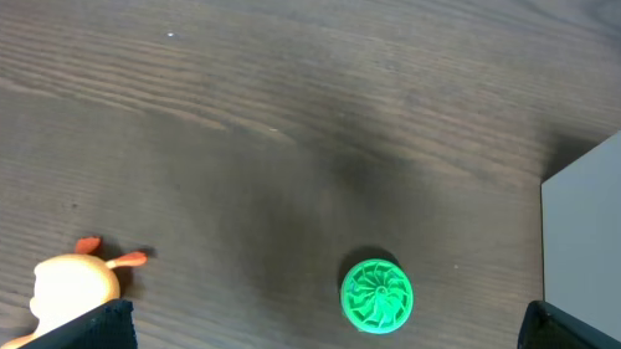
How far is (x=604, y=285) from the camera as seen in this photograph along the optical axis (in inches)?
9.72

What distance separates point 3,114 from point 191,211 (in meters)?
0.192

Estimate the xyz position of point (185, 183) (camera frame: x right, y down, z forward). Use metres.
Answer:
(-0.104, 0.007, 0.339)

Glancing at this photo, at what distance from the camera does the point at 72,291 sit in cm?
26.7

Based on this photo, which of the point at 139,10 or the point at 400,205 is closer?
the point at 400,205

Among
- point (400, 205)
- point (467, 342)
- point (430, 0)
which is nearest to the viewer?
point (467, 342)

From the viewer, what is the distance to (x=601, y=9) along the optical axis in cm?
45.2

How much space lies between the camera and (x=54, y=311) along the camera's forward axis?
26.4 centimetres

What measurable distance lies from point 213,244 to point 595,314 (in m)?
0.271

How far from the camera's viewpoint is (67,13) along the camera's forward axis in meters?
0.408

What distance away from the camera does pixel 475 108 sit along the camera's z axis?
38.6 centimetres

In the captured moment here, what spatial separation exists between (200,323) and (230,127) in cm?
16.6

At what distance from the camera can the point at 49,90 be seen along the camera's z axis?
0.370 metres

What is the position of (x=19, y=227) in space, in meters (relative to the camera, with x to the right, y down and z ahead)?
(-0.226, 0.042, 0.317)

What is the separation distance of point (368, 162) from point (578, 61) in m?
0.265

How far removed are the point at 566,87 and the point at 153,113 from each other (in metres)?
0.406

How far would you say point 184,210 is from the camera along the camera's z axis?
0.329 metres

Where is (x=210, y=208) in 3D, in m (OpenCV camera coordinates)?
(-0.081, 0.028, 0.332)

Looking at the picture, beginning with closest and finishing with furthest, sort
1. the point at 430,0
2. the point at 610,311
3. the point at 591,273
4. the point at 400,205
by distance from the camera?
the point at 610,311, the point at 591,273, the point at 400,205, the point at 430,0

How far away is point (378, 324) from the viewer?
10.93 inches

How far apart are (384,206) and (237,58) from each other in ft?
0.658

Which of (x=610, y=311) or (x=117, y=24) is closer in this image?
(x=610, y=311)
